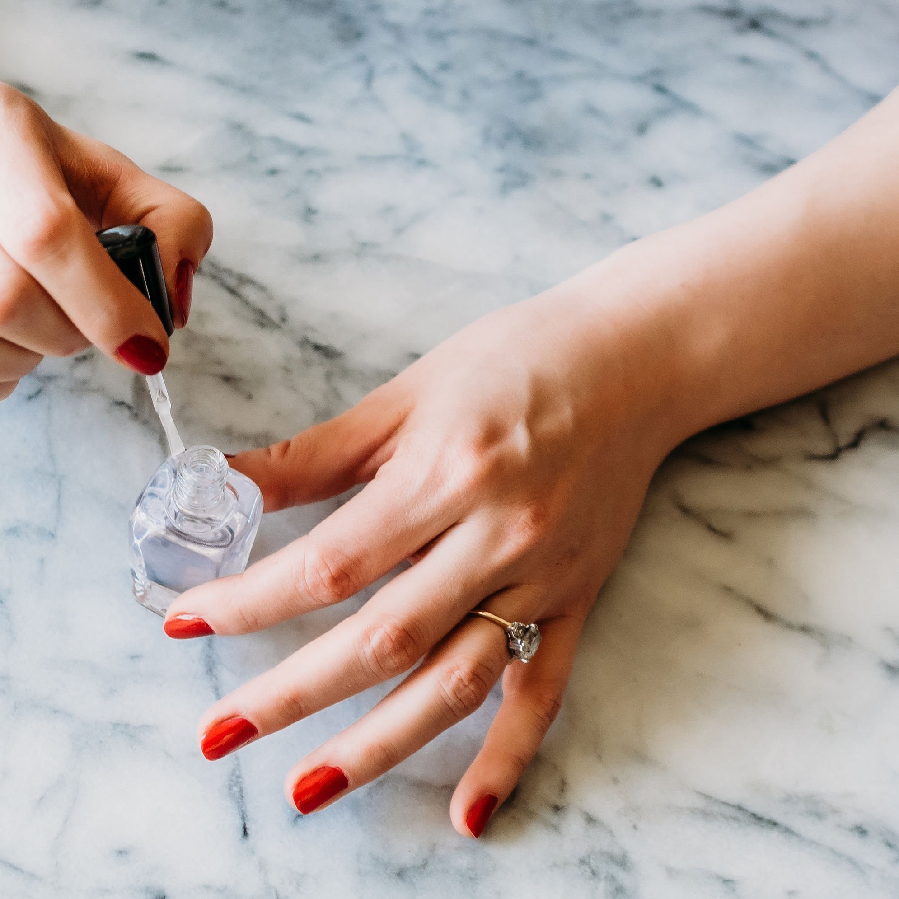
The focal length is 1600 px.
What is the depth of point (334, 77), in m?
0.575
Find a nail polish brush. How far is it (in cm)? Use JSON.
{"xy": [153, 288], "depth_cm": 42.5}
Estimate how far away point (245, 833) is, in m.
0.444
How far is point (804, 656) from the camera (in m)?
0.475
